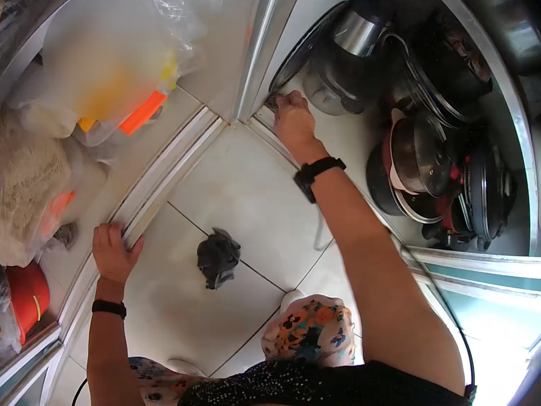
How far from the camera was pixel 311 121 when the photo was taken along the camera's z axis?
15.53 inches

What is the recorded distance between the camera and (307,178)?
369 millimetres

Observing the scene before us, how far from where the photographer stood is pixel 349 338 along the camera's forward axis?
10.14 inches

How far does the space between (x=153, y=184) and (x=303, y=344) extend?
1.237 feet

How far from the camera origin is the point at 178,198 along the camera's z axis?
2.046 ft

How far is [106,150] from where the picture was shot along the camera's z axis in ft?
1.145

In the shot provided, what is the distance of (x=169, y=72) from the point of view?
19.6cm

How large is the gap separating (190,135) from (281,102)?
197mm

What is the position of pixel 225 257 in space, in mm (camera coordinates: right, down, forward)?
(-113, 139, 531)

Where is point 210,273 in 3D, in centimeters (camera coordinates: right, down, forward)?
(-15.5, 18.6, 53.2)

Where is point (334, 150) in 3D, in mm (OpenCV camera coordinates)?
(150, -121, 484)

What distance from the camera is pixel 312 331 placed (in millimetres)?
249

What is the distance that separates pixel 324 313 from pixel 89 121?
426mm

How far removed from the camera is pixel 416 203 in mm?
431

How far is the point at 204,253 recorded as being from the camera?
0.526 m
